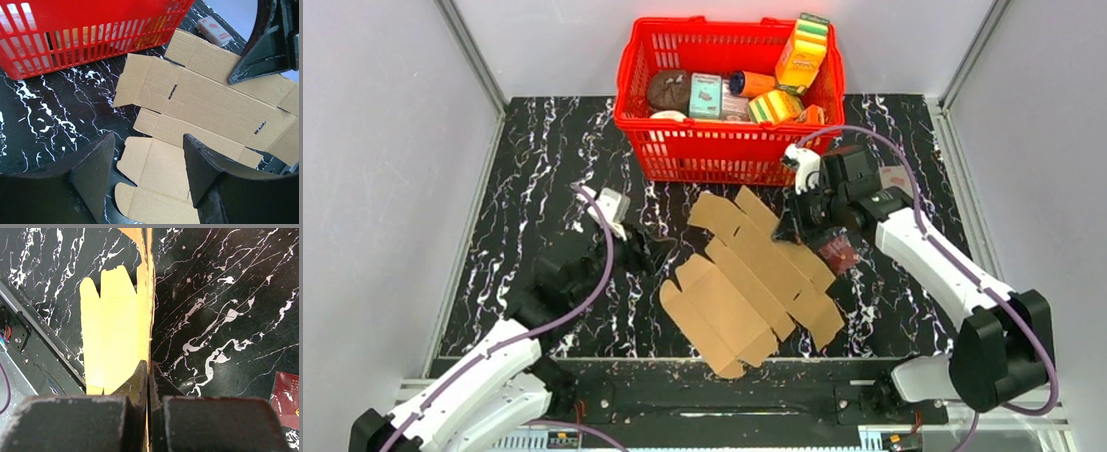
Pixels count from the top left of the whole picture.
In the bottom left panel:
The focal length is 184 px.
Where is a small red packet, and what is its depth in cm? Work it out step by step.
Location: (286, 391)
Edge pixels: (284, 372), (284, 426)
Size in pixels = 426 − 372 = 54 px
Actual size ≈ 7.1 cm
Depth = focal length × actual size ÷ size in pixels = 184 × 7.1 ÷ 54 = 24.2 cm
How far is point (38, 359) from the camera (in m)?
0.437
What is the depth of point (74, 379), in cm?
39.6
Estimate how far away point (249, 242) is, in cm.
23.3
